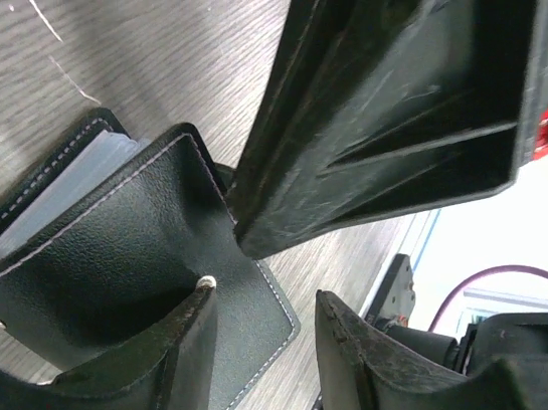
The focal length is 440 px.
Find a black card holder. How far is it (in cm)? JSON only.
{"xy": [110, 266], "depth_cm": 12.4}
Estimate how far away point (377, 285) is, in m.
0.374
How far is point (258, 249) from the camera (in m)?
0.129
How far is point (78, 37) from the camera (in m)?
0.136
